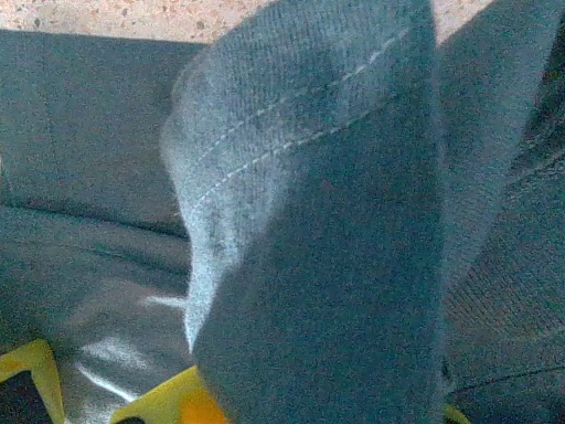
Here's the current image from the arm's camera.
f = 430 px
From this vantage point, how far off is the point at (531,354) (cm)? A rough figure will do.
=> Around 18 cm
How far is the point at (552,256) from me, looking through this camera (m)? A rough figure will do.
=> Around 0.16 m
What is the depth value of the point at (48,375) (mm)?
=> Around 185 mm
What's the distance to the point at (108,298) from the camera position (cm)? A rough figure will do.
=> Around 20 cm
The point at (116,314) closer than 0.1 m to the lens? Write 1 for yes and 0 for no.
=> 0
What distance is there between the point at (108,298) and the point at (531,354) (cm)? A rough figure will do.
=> Around 19 cm
